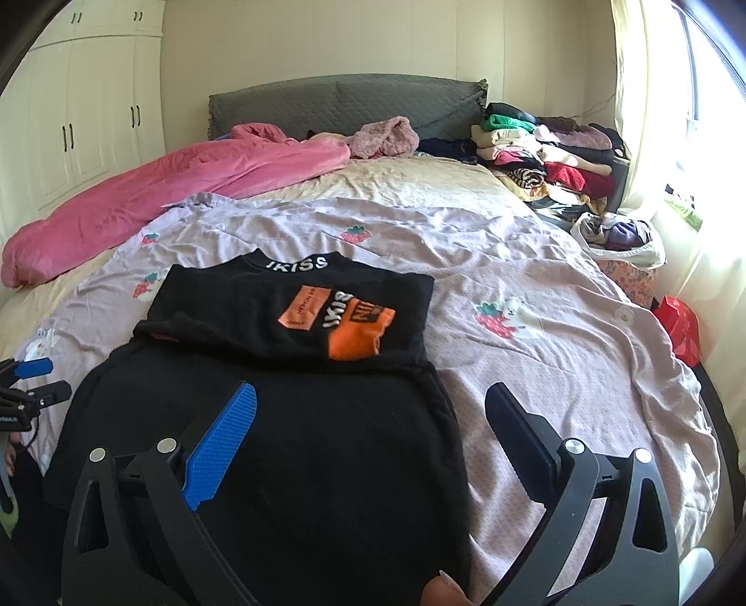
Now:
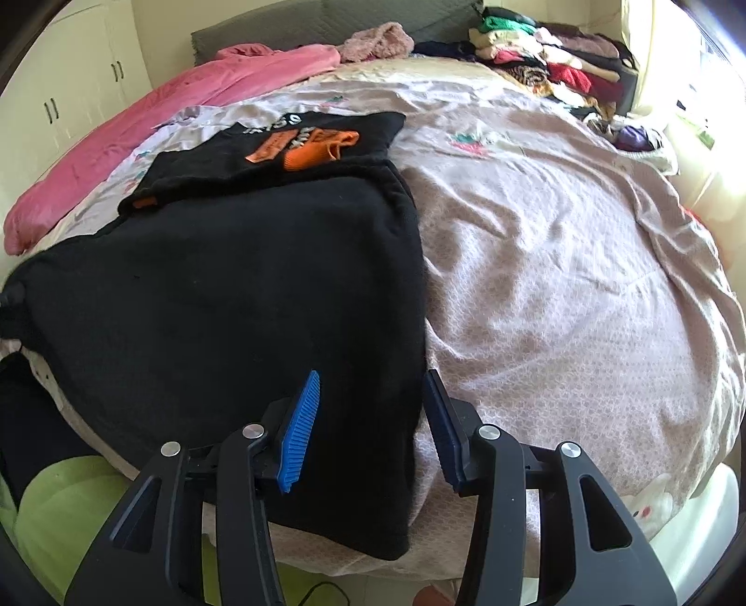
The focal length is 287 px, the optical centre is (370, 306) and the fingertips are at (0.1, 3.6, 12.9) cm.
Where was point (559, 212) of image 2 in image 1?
[569, 404]
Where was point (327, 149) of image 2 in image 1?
[372, 343]
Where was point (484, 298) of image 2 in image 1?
[510, 514]
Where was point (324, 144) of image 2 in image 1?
[367, 333]
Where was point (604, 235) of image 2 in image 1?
[603, 414]
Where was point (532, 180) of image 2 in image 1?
[550, 370]
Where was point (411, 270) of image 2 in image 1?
[461, 501]
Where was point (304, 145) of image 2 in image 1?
[342, 321]
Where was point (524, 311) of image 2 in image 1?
[537, 518]
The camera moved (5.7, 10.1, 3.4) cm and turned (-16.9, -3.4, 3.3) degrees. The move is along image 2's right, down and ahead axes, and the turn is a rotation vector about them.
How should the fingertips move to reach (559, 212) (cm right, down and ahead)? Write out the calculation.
Match in image 1: (569, 404)
Lens distortion: too large to triangulate
Estimated depth ≈ 19.8 cm
Right of the camera ≈ 16.2 cm
Down from the camera ≈ -8.0 cm
From the fingertips = (right, down, depth) − fingertips = (16.2, -8.0, 19.8) − (0.1, 3.6, 12.9) = (16.1, -11.6, 6.9) cm
Would closing now pinch that exact spot? no
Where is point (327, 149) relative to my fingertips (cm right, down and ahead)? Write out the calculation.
Match in image 1: (372, 343)
Lens distortion: too large to triangulate
Estimated depth ≈ 24.3 cm
Right of the camera ≈ -4.1 cm
Down from the camera ≈ -15.0 cm
From the fingertips = (right, down, depth) − fingertips = (-4.1, -15.0, 24.3) − (0.1, 3.6, 12.9) = (-4.2, -18.6, 11.4) cm
Would closing now pinch that exact spot? no
